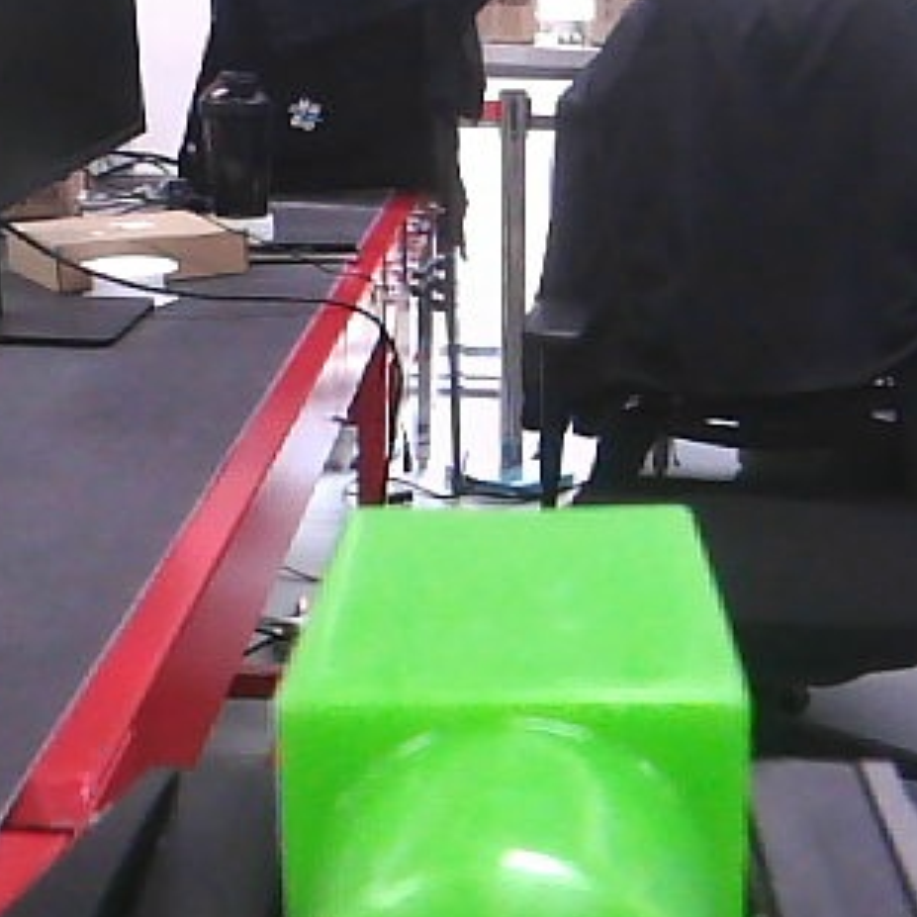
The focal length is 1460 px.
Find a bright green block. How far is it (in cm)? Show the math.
Position in the image: (508, 660)
Edge pixels: (280, 859), (749, 867)
Apparent size = √((749 − 280)² + (867 − 859)²) = 469 px
Physical size ≈ 2.9 cm
Distance from the camera = focal length × physical size / apparent size = 1460 × 2.9 / 469 = 9.0 cm
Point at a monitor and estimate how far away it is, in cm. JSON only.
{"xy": [22, 54], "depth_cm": 127.6}
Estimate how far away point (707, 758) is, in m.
0.09
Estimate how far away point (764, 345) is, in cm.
194.7
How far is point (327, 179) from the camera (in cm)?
225.3
